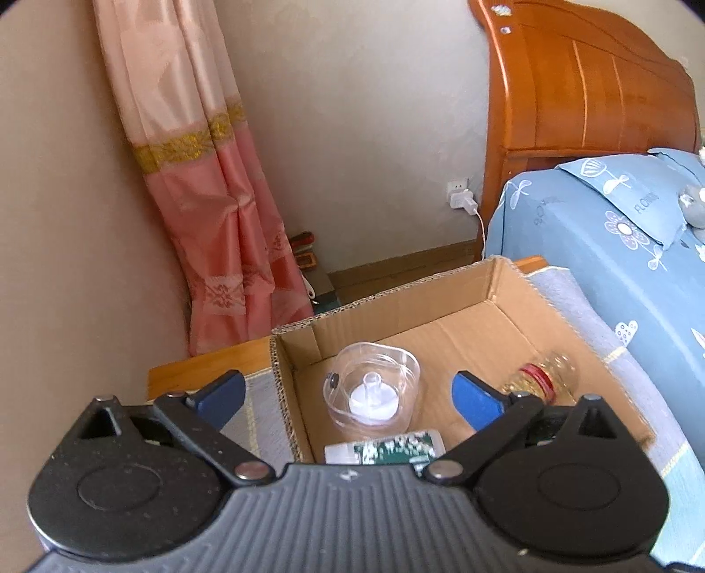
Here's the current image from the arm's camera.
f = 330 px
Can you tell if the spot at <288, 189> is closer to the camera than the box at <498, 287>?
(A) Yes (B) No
(B) No
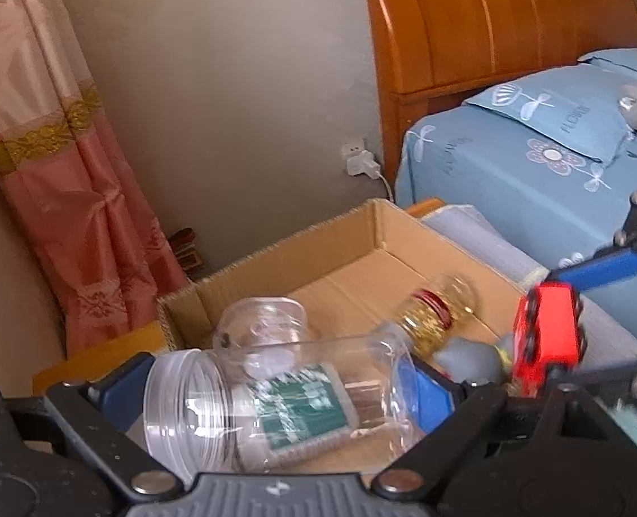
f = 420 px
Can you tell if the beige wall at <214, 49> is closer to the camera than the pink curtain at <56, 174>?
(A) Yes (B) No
(B) No
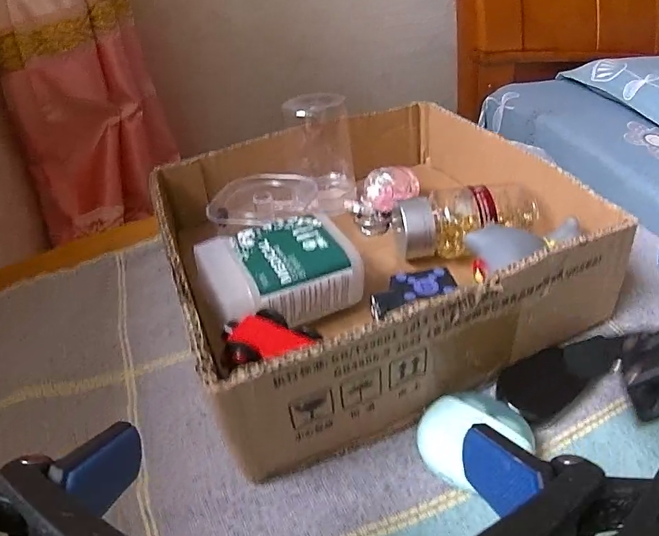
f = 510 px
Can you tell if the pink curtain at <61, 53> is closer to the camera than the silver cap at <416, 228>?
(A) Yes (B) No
(B) No
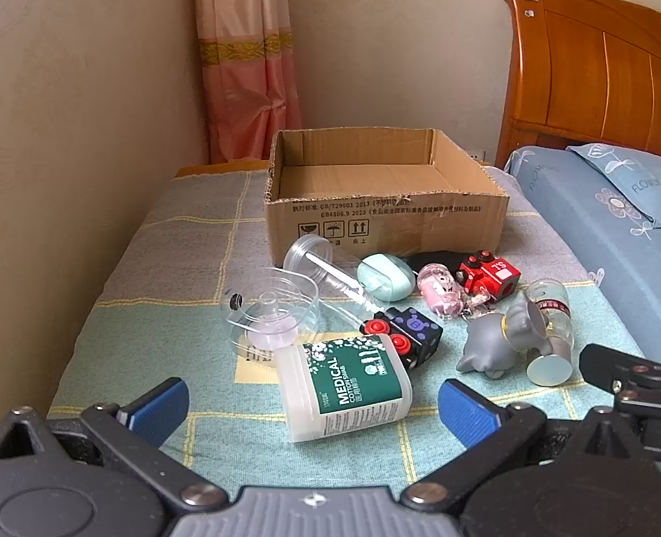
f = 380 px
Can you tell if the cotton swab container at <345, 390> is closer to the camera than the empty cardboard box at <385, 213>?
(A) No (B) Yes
(B) Yes
